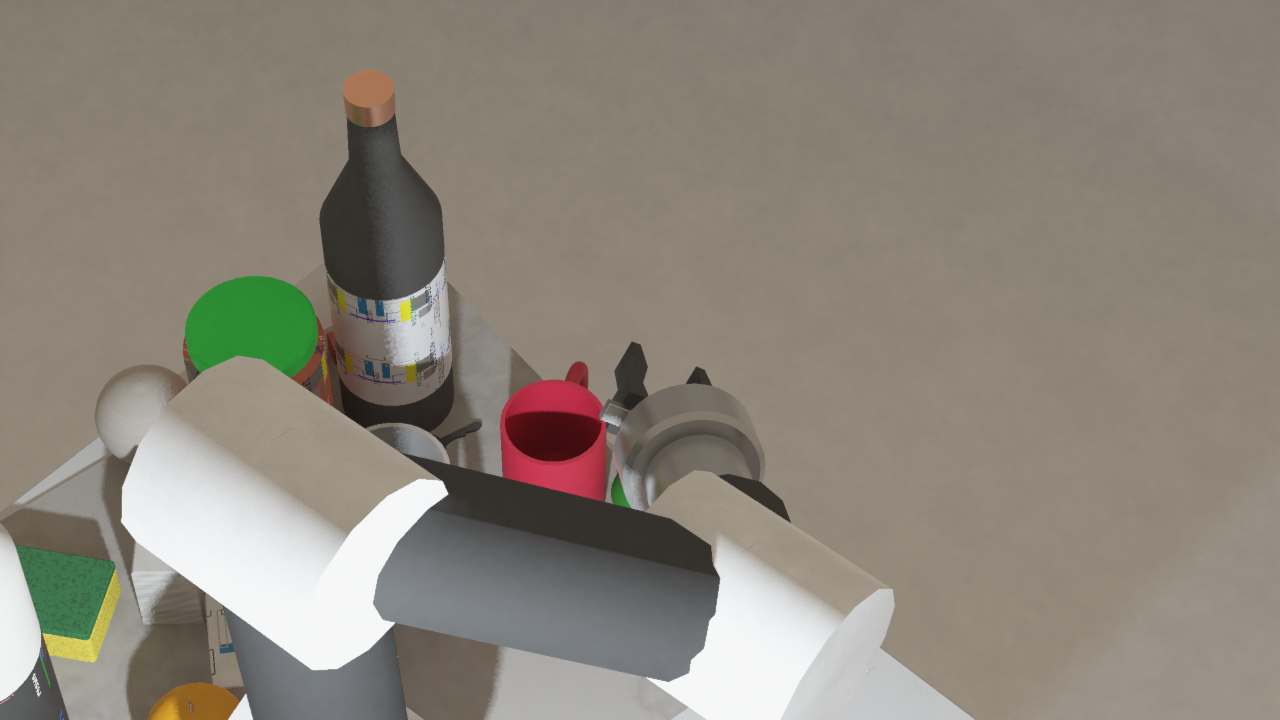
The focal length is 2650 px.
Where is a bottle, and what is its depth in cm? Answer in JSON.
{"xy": [386, 272], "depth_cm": 162.8}
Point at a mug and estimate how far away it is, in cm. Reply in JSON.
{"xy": [556, 436], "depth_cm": 174.6}
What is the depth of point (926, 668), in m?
2.61
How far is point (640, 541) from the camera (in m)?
1.29
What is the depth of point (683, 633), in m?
1.29
